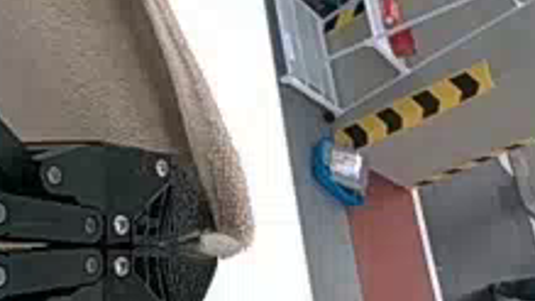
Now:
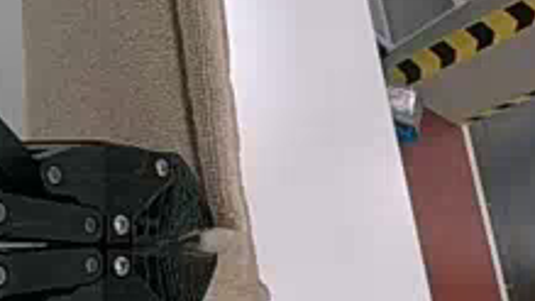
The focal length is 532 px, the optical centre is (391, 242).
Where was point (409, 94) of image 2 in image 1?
[355, 159]
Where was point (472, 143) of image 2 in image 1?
[422, 206]
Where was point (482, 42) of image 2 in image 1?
[427, 110]
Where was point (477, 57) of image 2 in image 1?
[423, 124]
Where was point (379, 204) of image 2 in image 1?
[272, 300]
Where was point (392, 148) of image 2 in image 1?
[294, 233]
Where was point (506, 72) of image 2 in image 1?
[453, 138]
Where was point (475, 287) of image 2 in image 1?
out of view
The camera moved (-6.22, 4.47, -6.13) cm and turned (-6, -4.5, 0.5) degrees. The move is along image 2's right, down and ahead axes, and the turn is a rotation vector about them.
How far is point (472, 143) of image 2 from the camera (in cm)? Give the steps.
In image 1: (422, 206)
Lens distortion: small
Without the rotation = (422, 206) rotated by (6, 4.5, -0.5) degrees = (464, 148)
Parallax in x = 464 - 472 = -8 px, too small to triangulate
Estimated depth: about 334.4 cm
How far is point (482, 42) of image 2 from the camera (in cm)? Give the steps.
In image 1: (427, 110)
Lens distortion: small
Without the rotation = (427, 110) rotated by (6, 4.5, -0.5) degrees = (470, 47)
Parallax in x = 470 - 482 = -12 px
Pixels from centre = 470 - 391 = 79 px
Depth = (focal length * move right - pixels from centre * move ahead) / parallax = (532 * (-6.22) - 79 * (-6.13)) / (-12) = (-3309.04 - (-484.27)) / (-12) = -2824.77 / (-12) = 235.4 cm
